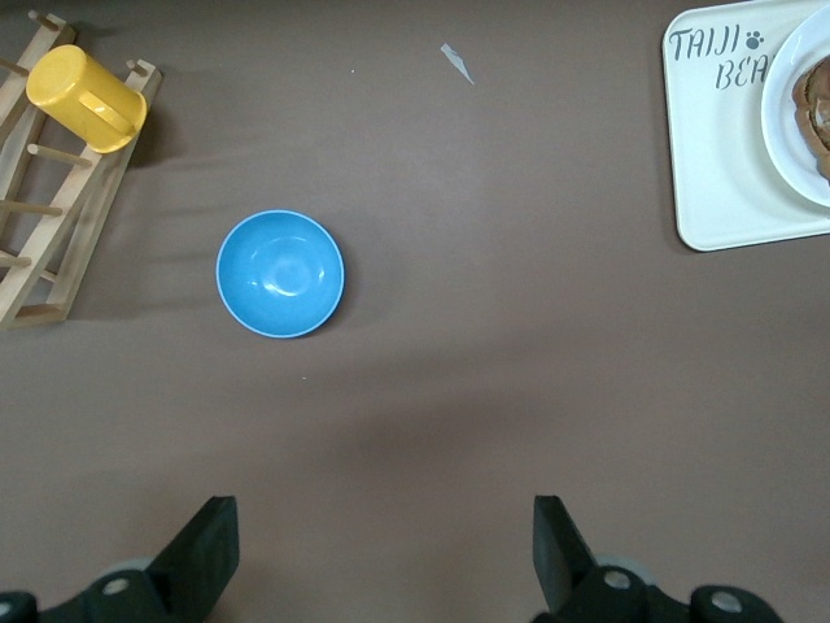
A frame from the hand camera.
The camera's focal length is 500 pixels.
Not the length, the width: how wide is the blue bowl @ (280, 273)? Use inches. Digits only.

5.2

